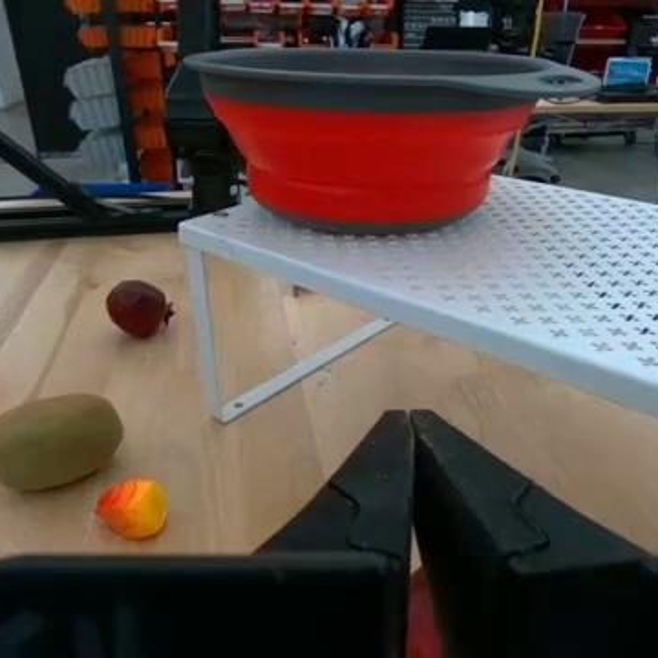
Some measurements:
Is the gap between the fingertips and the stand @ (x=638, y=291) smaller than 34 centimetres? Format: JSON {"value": true}
